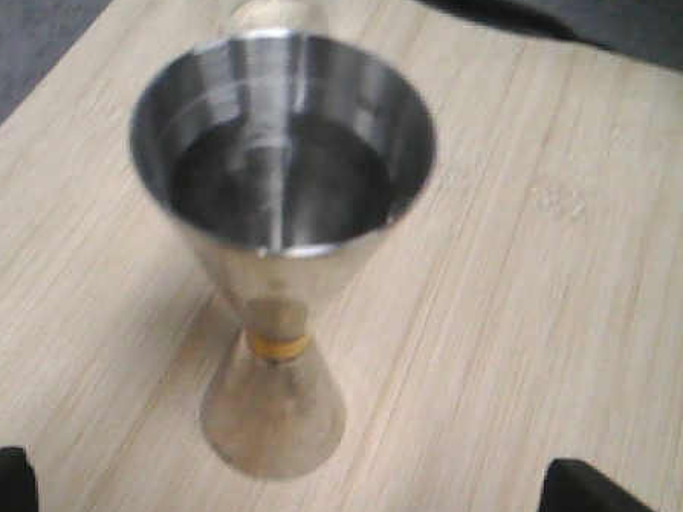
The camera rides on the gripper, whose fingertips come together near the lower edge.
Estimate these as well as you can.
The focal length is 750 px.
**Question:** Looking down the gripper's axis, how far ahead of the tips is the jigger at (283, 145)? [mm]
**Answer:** 43 millimetres

